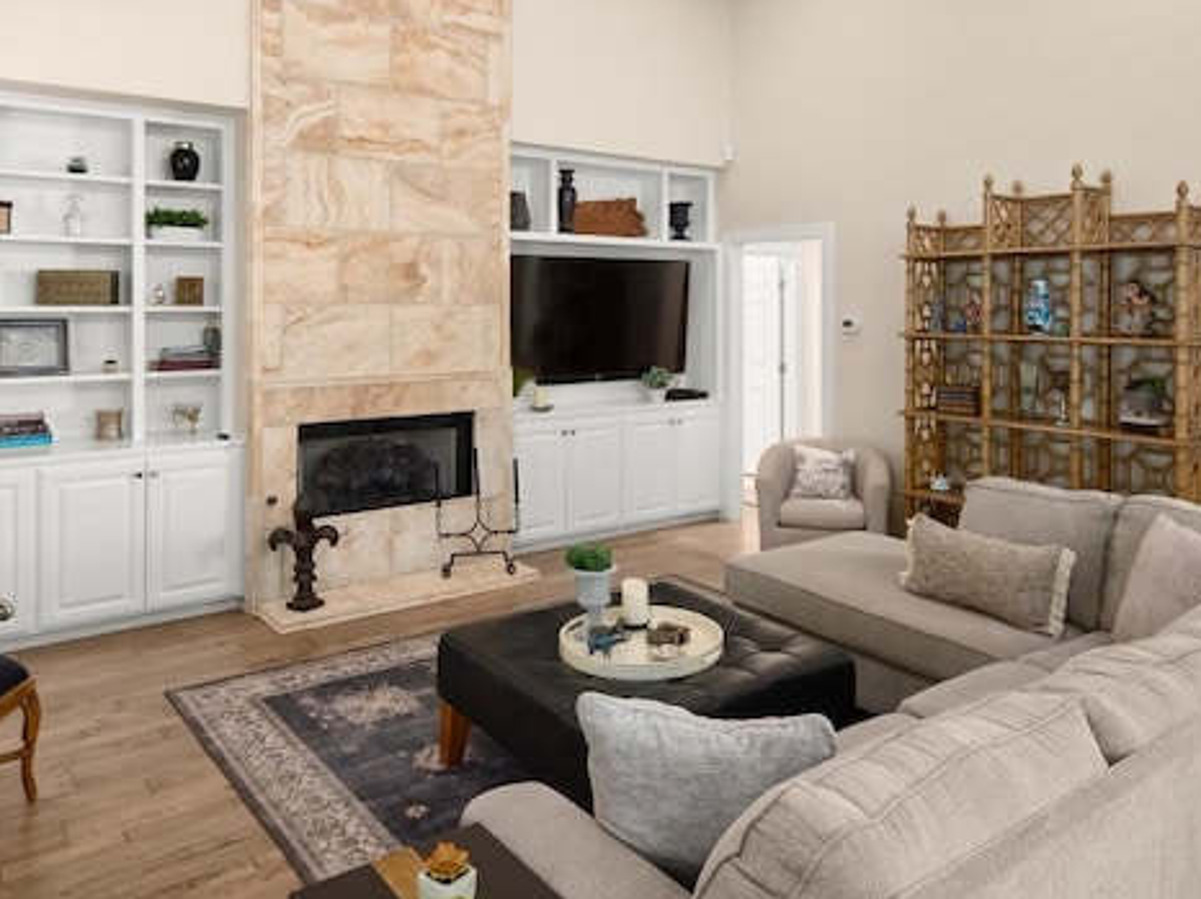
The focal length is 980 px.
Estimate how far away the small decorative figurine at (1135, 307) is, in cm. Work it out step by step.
Opposite edges: (1135, 277), (1135, 336)
Physical span ≈ 27.8 cm
Span in the image = 336 - 277 = 59 px
Depth = focal length · physical span / span in the image = 980 · 27.8 / 59 = 461.8 cm
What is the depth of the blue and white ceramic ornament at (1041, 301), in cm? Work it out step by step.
Opposite edges: (1039, 276), (1041, 333)
Physical span ≈ 29.3 cm
Span in the image = √((1041 - 1039)² + (333 - 276)²) = 57 px
Depth = focal length · physical span / span in the image = 980 · 29.3 / 57 = 503.8 cm
